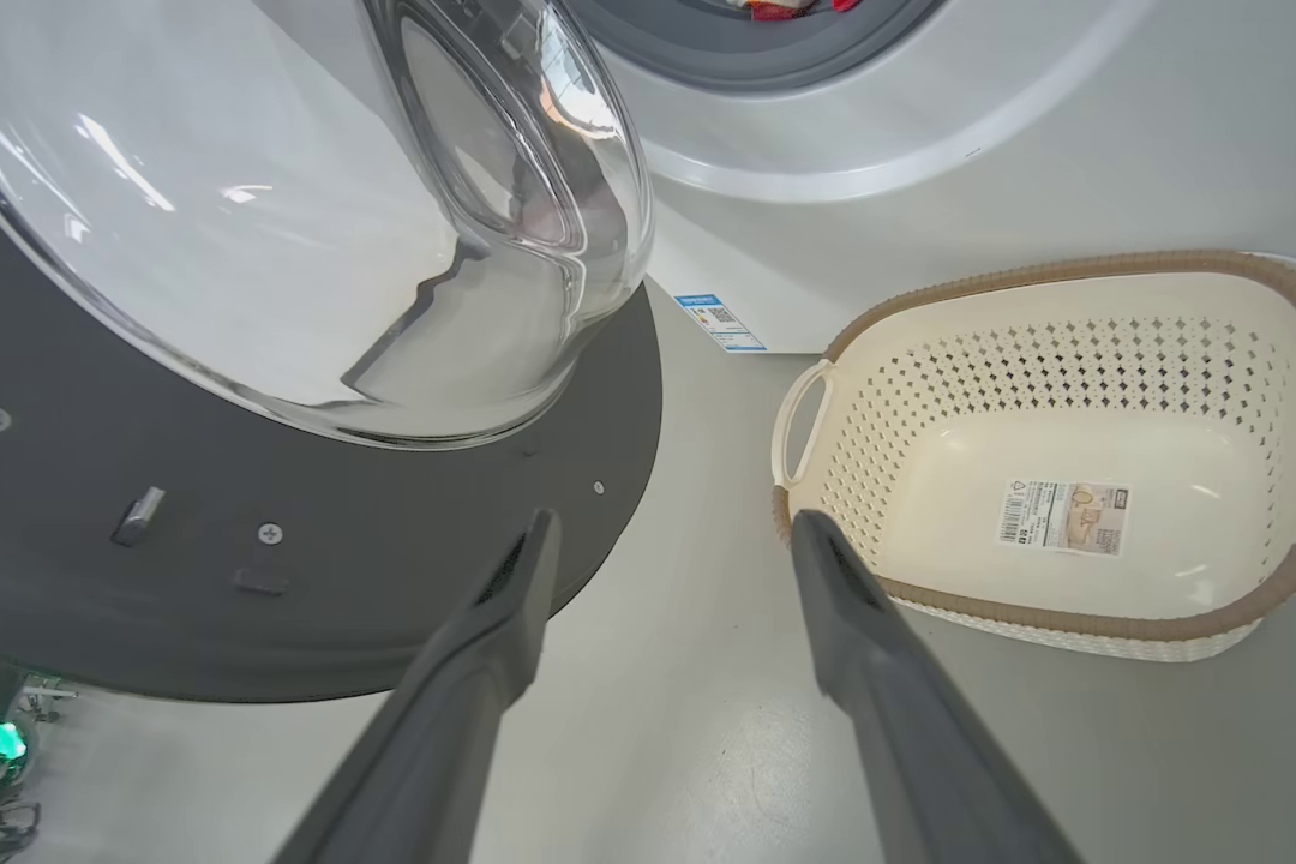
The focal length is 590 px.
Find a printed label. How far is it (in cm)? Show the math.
Pixel: (1059, 514)
Opposite edges: (1060, 548), (1067, 482)
Apparent size = √((1067 − 1060)² + (548 − 482)²) = 66 px
Physical size ≈ 5.1 cm
Depth = focal length × physical size ÷ apparent size = 590 × 5.1 ÷ 66 = 45.6 cm
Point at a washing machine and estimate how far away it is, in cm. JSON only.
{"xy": [904, 145], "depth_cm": 38.5}
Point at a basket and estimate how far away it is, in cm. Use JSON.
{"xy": [1096, 403], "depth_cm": 44.4}
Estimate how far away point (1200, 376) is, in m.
0.378
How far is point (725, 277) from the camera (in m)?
0.605
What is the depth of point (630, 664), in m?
0.629
